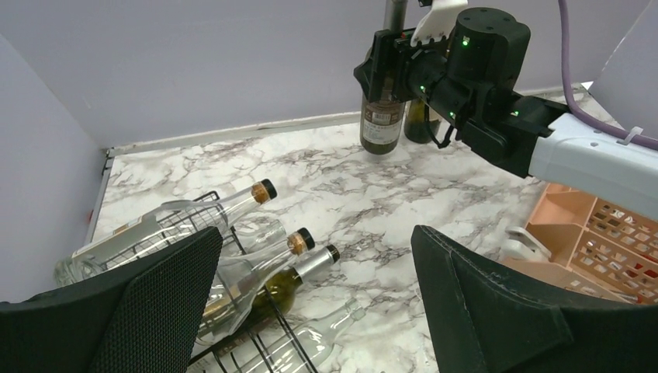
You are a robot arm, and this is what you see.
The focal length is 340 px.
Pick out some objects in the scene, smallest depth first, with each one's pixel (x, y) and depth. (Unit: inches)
1. clear glass bottle: [236, 285], 14.6 in
2. clear glass bottle: [157, 229], 16.4 in
3. clear glass bottle: [282, 287], 18.4 in
4. clear glass bottle: [317, 337], 18.6 in
5. orange plastic crate: [600, 248], 19.5 in
6. clear glass bottle: [262, 237], 21.8 in

